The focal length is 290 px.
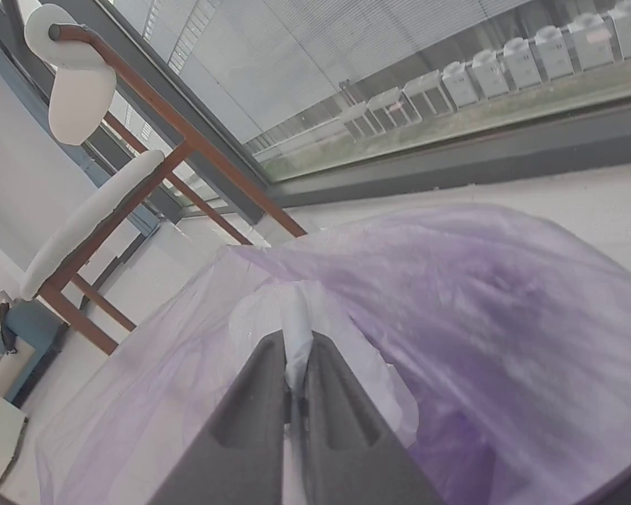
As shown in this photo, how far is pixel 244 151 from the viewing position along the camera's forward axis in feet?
3.144

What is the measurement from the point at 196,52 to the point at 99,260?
271.4 centimetres

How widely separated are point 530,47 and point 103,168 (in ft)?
10.177

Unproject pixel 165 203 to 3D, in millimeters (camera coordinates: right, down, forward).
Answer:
(-1188, -350, 2112)

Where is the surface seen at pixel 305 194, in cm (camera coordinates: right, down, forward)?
(-2.8, -16.6, 83.2)

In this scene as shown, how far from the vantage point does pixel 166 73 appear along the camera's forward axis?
76.8 centimetres

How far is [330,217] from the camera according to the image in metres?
0.750

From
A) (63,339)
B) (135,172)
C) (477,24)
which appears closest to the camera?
(477,24)

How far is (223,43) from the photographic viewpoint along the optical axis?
585 millimetres

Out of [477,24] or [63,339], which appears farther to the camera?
[63,339]

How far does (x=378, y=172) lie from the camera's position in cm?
63.4

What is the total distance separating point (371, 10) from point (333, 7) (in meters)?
0.075

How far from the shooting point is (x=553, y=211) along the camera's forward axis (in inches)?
13.87

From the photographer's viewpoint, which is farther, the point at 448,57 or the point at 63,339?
the point at 63,339

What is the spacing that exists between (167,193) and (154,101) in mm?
1891

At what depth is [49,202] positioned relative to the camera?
213.2 centimetres

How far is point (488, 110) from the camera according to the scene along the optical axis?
0.421 m

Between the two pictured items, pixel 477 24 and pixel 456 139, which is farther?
pixel 456 139

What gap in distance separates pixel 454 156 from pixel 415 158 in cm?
9.5

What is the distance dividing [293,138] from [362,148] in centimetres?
21.6

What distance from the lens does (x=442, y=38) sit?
1.164ft

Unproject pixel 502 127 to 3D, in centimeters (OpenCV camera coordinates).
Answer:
(33.7, -20.4, 43.2)

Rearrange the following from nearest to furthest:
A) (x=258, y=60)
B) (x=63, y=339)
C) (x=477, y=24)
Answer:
1. (x=477, y=24)
2. (x=258, y=60)
3. (x=63, y=339)
